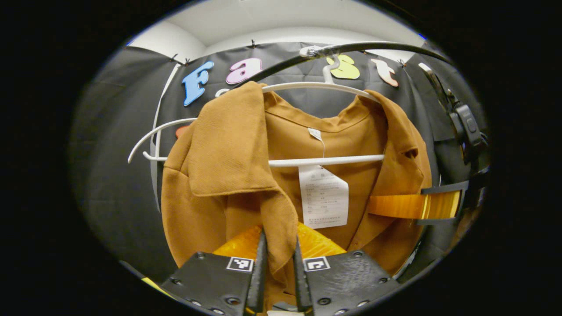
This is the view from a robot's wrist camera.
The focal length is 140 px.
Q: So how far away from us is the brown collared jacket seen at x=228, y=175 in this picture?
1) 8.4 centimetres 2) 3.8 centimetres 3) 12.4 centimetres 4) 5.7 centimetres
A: 1
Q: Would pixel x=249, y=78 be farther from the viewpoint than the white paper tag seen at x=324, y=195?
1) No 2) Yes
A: 2
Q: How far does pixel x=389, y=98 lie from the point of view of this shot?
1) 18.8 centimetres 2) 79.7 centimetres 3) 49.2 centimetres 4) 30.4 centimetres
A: 3
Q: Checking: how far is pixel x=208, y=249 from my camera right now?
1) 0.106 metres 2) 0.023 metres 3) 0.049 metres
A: 1
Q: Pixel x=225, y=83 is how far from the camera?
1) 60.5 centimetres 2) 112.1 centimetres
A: 1
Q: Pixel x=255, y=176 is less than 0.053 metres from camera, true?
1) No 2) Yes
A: 1
